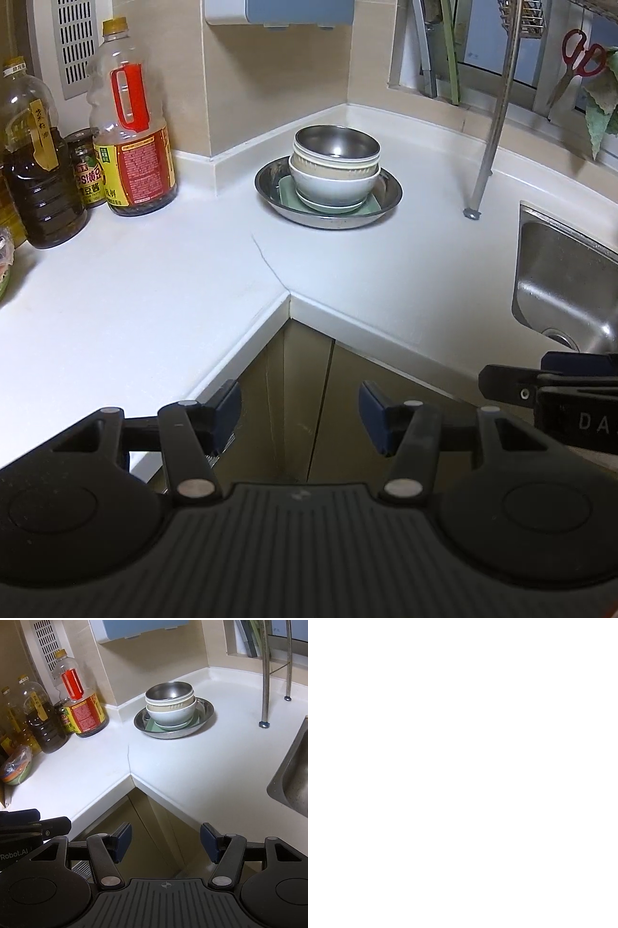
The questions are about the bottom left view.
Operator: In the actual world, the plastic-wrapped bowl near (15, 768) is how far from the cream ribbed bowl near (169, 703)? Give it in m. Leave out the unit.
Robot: 0.466
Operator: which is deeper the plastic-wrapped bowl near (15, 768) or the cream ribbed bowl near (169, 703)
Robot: plastic-wrapped bowl
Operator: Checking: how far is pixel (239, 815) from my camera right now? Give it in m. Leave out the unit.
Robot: 0.265
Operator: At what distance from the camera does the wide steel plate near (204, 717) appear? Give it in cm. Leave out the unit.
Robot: 45.1
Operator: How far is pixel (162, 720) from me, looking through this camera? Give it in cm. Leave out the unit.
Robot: 43.1
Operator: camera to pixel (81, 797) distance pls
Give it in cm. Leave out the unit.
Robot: 38.1
